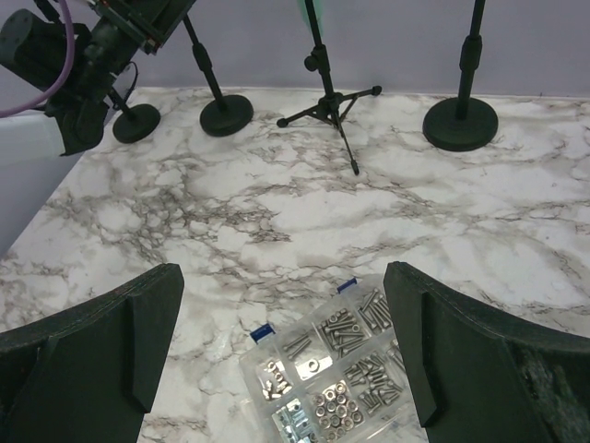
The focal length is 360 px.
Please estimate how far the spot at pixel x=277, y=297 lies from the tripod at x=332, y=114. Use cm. Roughly 31.1 cm.
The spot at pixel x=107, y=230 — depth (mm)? 648 mm or so.
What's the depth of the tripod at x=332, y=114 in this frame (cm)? That's 59.9 cm.
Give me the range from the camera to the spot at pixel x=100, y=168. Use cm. Close to 75.0 cm.
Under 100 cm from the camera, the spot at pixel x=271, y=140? yes
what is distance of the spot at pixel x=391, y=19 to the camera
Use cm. About 55.8 cm from the camera.
